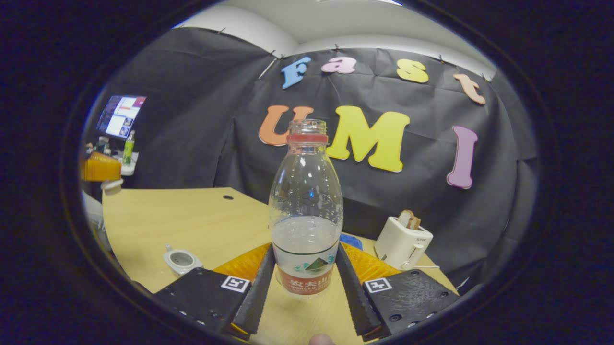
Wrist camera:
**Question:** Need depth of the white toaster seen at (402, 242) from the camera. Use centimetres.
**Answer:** 34.4 cm

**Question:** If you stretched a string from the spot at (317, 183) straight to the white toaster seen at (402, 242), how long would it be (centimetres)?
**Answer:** 41.3 cm

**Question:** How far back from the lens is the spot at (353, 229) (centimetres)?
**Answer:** 62.0 cm

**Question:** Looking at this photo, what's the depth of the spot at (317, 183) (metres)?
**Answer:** 0.104 m

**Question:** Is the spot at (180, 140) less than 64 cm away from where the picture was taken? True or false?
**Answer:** false

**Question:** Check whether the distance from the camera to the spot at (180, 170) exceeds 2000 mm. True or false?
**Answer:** false

